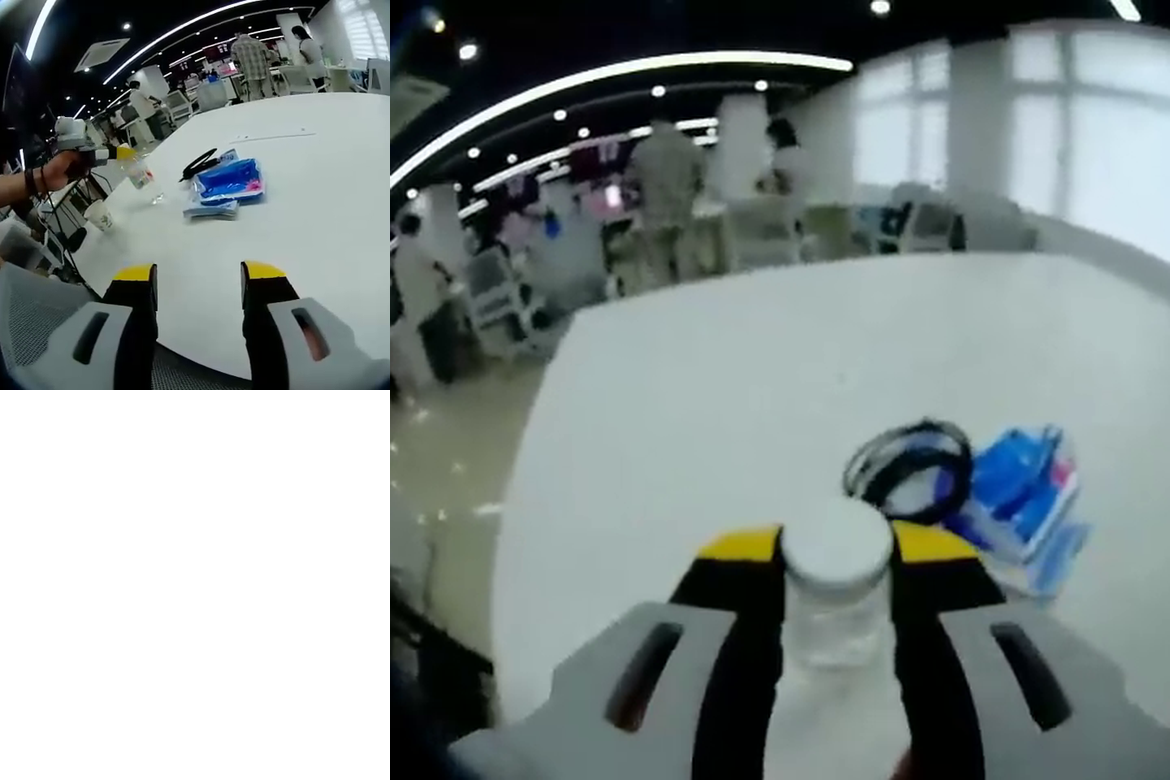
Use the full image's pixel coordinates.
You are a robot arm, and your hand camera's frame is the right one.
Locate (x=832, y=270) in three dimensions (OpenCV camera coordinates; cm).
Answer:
(14.1, -33.3, 91.6)

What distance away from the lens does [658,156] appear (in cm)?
187.5

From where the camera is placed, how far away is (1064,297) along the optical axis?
2.462 feet

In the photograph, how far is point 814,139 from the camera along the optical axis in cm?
442.8

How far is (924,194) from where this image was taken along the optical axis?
214.8 centimetres

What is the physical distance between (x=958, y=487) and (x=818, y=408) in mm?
213

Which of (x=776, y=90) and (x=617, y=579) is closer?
(x=617, y=579)

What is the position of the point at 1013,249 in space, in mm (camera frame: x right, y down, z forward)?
(1105, -693, 1294)

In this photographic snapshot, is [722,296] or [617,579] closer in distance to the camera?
[617,579]

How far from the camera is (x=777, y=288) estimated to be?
81.0 cm

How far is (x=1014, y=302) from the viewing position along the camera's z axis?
70.2 cm

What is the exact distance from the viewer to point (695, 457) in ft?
1.200

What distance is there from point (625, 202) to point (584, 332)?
8.092ft

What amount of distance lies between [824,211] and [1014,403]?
2809 mm

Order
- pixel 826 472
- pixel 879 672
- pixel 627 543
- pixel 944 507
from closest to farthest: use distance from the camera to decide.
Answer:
pixel 879 672 → pixel 944 507 → pixel 627 543 → pixel 826 472

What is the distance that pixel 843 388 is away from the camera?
449mm

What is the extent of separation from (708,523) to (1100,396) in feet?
1.928
